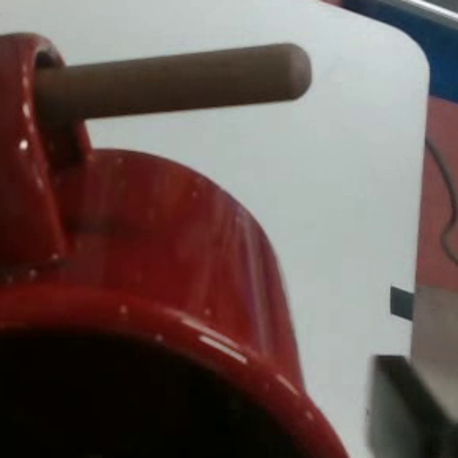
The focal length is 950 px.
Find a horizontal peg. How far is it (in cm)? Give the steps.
Location: (172, 81)
Opposite edges: (36, 103), (311, 73)
Apparent size = √((311 - 36)² + (103 - 73)²) = 277 px
True size ≈ 4.6 cm
Depth = focal length × true size / apparent size = 950 × 4.6 / 277 = 15.8 cm
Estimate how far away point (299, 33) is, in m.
0.60
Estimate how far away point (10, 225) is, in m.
0.15
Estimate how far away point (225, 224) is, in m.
0.18
